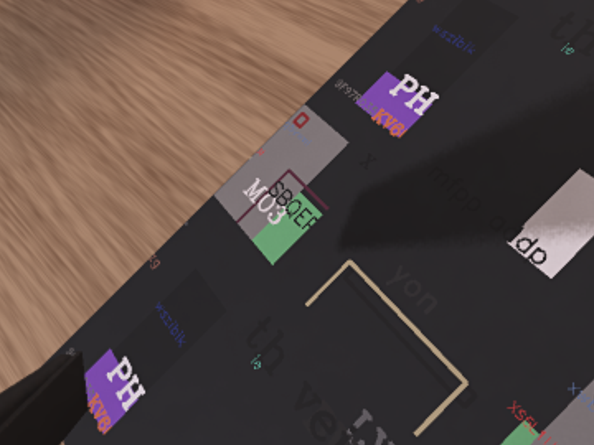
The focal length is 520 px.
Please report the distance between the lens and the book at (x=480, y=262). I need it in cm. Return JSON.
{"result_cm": 14.3}
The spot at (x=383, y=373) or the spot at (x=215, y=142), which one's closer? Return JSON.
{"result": "spot at (x=383, y=373)"}
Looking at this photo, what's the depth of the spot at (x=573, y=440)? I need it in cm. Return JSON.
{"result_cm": 12.0}
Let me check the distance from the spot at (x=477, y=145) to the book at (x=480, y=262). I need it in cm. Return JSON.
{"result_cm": 3.7}
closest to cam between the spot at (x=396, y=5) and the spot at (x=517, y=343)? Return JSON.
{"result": "spot at (x=517, y=343)"}
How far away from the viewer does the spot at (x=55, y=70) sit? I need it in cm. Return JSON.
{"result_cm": 29.8}
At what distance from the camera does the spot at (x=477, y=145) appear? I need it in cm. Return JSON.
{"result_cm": 15.5}
